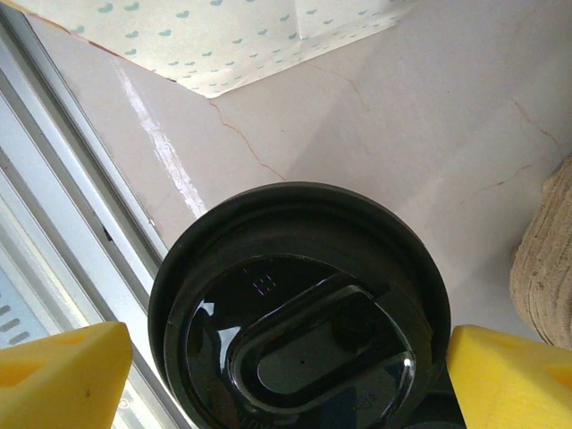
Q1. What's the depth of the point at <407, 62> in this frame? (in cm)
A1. 19

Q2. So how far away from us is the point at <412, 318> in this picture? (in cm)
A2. 9

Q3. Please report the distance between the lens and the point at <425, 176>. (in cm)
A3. 20

